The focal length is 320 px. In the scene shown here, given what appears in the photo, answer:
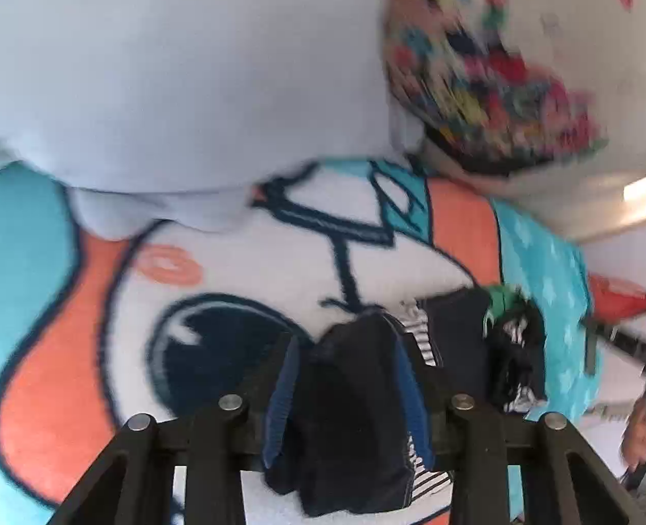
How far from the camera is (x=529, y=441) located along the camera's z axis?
58mm

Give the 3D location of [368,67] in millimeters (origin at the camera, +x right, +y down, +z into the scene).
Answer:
(21, -98, 135)

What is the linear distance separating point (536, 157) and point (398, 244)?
0.132 metres

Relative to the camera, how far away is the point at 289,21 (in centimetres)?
8.3

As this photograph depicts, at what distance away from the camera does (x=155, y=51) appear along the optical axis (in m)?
0.068

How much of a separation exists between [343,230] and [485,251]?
194 millimetres

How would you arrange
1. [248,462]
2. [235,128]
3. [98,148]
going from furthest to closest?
[235,128] > [98,148] > [248,462]

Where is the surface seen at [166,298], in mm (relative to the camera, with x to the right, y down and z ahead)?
(-84, 19, 153)

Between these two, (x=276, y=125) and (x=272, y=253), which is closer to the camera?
(x=276, y=125)

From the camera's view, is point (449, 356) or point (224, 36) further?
point (449, 356)

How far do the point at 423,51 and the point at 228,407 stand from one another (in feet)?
0.600

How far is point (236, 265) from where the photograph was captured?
17.9 centimetres

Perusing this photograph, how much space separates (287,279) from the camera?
0.635 ft

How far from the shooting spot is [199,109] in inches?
3.79

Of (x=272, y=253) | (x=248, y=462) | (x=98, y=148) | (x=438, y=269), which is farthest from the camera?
(x=438, y=269)

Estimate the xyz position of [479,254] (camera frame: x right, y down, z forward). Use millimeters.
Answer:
(169, -8, 311)

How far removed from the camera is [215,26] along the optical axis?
2.78 inches

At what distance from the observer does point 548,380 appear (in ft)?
1.170

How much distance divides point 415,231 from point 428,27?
173 millimetres

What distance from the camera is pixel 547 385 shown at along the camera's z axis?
35.2cm

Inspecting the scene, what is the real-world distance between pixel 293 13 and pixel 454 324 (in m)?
0.224

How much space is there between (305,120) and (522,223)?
41.9 cm
